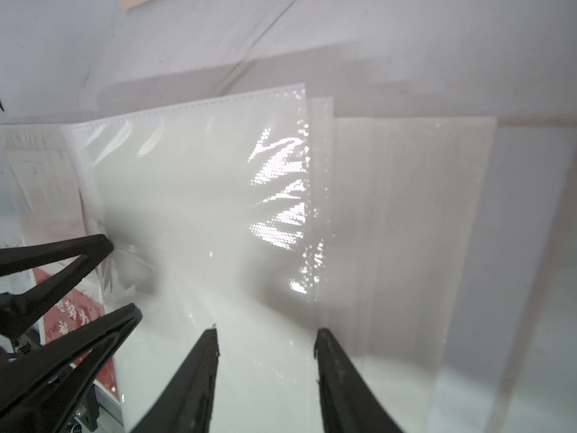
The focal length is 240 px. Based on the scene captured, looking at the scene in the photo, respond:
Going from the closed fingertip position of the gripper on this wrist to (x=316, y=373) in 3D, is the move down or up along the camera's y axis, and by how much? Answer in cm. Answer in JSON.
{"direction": "down", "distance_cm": 2.3}

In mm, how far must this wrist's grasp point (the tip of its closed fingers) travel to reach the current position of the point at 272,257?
33

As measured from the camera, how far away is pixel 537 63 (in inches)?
2.84

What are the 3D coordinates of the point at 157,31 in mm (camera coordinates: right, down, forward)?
(-67, -88, 115)

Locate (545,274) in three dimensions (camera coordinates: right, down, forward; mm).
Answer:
(78, 16, 83)

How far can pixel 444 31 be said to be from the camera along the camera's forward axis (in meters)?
0.077

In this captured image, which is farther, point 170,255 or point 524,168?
point 170,255

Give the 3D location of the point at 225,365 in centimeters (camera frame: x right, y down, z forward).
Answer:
(-3.7, 8.1, 14.1)

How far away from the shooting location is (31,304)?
13.2 centimetres

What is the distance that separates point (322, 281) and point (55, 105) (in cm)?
23.1

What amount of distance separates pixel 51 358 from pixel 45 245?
0.060 m

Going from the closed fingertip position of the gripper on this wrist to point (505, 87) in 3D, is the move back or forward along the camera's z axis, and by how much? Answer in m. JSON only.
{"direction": "back", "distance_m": 0.021}

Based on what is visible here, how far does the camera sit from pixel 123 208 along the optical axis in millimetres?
135

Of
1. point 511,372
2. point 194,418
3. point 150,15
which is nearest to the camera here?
point 194,418

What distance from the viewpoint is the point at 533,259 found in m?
0.083

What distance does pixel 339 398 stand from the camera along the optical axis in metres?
0.071

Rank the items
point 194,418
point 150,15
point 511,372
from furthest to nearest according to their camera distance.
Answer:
point 150,15
point 511,372
point 194,418

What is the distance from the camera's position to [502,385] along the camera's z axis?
9.6cm

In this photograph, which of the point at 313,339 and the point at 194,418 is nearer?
the point at 194,418

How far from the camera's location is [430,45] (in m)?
0.079

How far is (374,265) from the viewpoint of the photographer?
0.324 ft

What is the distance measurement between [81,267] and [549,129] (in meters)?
0.213

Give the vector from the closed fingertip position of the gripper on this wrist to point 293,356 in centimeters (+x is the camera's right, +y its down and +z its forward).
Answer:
(1.1, 1.7, 2.7)

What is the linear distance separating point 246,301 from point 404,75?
0.109m

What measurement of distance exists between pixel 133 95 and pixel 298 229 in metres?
0.119

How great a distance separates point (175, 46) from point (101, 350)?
145 mm

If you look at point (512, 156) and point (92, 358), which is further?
point (92, 358)
